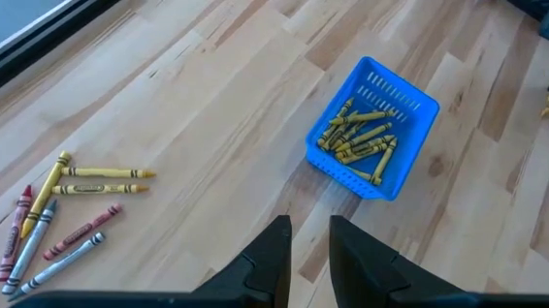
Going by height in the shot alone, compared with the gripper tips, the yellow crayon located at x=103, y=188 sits higher.
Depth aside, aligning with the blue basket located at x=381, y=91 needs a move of 11.7 cm right and 2.1 cm up.
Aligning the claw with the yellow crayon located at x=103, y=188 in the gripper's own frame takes 20.0 cm left and 6.8 cm down.
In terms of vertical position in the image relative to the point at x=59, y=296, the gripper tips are further up.
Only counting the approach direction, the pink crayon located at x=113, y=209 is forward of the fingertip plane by 19.5 cm.
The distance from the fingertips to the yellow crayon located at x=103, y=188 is 29.5 cm.
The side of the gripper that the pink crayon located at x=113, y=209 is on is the left.
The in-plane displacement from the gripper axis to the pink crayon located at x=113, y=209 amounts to 18.6 cm left and 8.7 cm down.
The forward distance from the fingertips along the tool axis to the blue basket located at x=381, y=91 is 32.5 cm.
